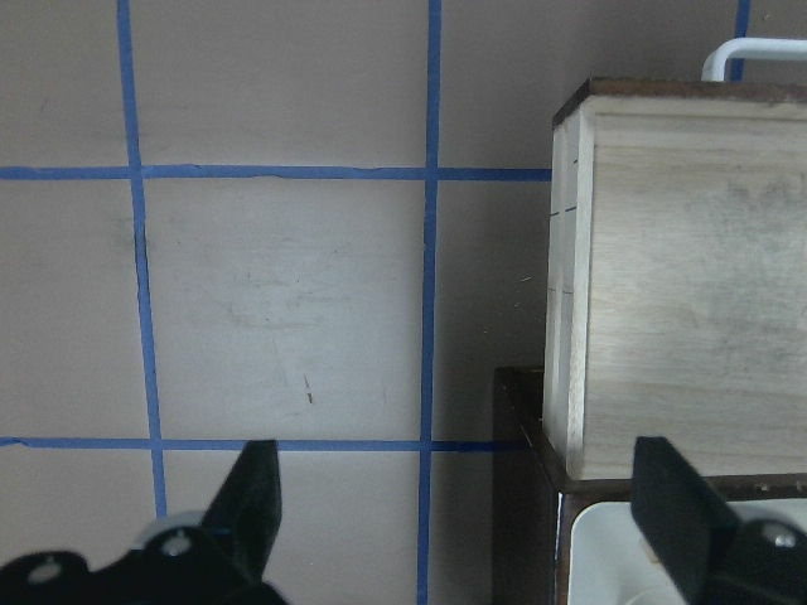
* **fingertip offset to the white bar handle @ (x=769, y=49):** right: 7.4 in, then up: 5.6 in, then forward: 8.5 in
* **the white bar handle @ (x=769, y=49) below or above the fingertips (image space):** above
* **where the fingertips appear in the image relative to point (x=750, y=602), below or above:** above
